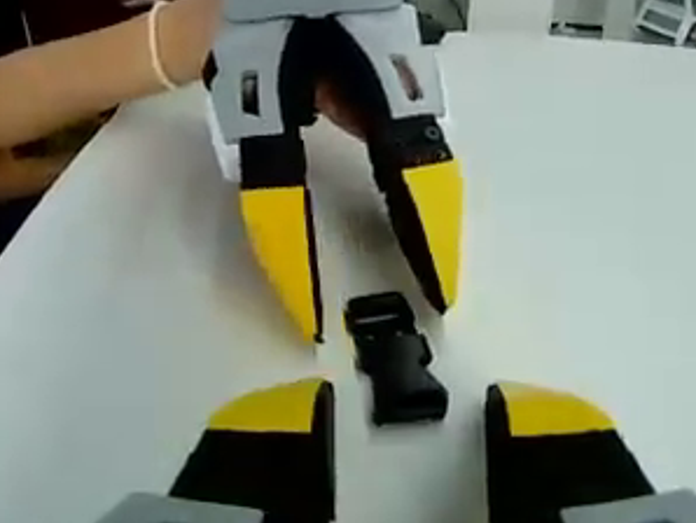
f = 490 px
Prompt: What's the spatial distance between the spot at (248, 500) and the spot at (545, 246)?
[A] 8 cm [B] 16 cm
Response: [B] 16 cm

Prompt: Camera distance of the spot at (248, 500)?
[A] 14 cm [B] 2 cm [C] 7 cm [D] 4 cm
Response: [C] 7 cm

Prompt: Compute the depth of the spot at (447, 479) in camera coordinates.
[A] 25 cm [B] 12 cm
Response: [B] 12 cm

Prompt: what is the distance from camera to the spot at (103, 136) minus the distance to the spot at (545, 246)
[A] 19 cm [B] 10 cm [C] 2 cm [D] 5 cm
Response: [B] 10 cm

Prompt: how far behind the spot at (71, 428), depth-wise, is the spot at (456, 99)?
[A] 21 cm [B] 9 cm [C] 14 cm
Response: [A] 21 cm

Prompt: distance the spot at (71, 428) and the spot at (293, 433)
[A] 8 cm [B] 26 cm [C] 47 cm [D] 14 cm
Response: [A] 8 cm

